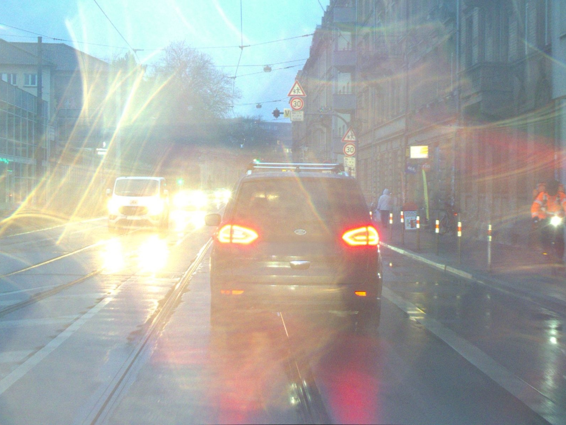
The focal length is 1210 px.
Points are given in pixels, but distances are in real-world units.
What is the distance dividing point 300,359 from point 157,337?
56.5 inches

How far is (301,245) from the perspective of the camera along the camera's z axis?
1188 centimetres

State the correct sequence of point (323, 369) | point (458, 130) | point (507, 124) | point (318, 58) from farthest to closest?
point (318, 58) > point (458, 130) > point (507, 124) > point (323, 369)

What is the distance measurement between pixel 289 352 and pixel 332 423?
80cm

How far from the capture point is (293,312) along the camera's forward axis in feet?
39.0

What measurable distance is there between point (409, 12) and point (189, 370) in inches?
1855

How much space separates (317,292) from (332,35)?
138ft

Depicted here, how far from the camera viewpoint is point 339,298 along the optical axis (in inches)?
468

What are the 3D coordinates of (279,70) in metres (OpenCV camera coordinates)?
(-0.14, -6.17, 53.20)

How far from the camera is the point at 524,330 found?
21120 mm

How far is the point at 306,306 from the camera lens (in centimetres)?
1184

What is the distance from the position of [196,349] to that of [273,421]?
1.02 m

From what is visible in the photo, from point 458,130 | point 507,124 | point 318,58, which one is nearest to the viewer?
point 507,124

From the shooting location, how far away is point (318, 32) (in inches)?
2083

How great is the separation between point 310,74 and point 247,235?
4182cm

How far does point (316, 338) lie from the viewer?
11.8m

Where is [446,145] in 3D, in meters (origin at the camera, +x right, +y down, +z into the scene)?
(6.19, -2.50, 45.77)

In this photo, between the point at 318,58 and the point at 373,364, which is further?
the point at 318,58

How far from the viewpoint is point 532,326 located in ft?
69.4

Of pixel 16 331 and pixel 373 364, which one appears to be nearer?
pixel 373 364

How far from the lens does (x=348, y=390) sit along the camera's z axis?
11821 mm

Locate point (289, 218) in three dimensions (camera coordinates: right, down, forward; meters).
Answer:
(0.06, 0.06, 11.89)
